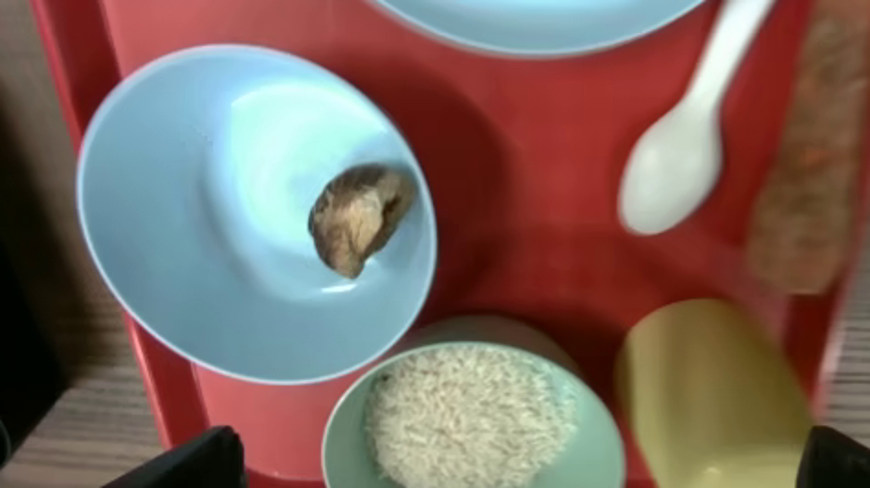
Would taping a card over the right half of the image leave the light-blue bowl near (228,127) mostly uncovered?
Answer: Yes.
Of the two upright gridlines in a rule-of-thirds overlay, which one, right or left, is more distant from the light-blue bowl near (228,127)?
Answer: Right.
